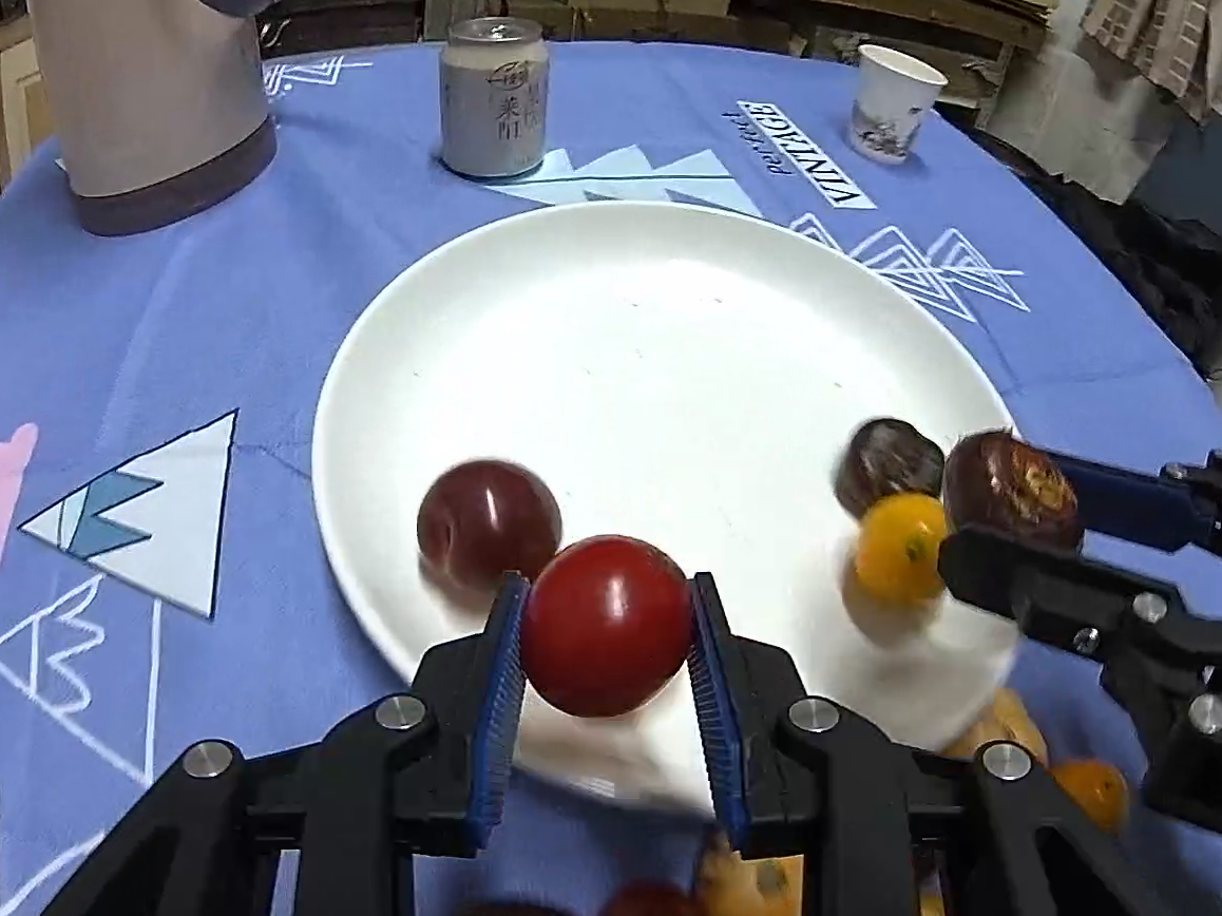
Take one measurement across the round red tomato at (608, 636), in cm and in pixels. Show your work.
Real span ~ 3.2 cm
Opposite edges: (608, 535), (608, 719)
Apparent span = 719 - 535 = 184 px
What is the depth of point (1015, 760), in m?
0.063
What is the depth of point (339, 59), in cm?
48.2
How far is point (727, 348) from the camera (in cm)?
27.8
